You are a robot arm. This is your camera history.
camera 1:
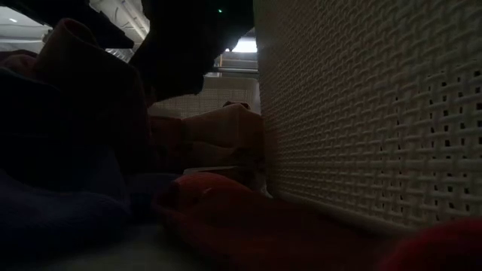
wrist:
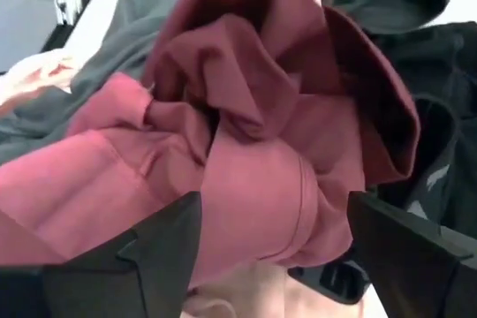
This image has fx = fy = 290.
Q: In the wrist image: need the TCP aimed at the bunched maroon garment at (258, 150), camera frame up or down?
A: up
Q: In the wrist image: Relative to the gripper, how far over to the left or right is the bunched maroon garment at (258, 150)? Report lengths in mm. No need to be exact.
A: 6 to the left
